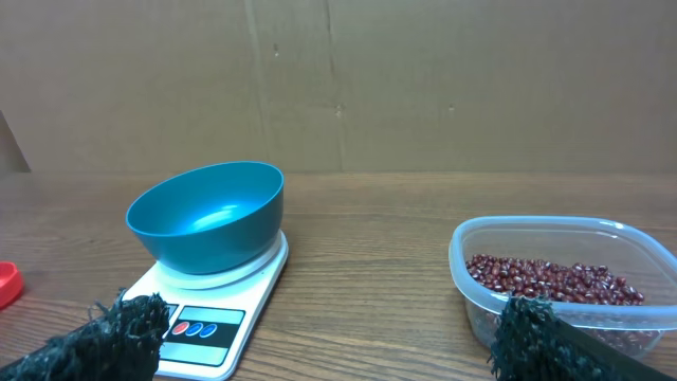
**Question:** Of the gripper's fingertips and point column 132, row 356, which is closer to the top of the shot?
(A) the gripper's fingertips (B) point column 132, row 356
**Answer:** A

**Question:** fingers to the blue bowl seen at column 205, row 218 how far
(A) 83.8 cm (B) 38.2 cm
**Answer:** B

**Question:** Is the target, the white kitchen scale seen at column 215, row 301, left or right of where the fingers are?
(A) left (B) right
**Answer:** A

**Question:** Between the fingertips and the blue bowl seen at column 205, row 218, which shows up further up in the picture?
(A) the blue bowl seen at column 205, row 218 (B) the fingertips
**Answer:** A

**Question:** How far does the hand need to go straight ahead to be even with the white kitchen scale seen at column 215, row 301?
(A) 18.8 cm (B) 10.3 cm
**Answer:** A

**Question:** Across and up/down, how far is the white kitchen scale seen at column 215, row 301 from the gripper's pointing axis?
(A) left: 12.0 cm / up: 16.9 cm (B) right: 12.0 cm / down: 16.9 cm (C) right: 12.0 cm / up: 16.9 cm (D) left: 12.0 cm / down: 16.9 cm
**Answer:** D

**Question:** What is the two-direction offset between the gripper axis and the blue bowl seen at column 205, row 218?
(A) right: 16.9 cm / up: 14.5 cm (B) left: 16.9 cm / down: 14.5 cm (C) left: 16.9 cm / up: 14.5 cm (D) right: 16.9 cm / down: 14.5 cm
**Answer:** B

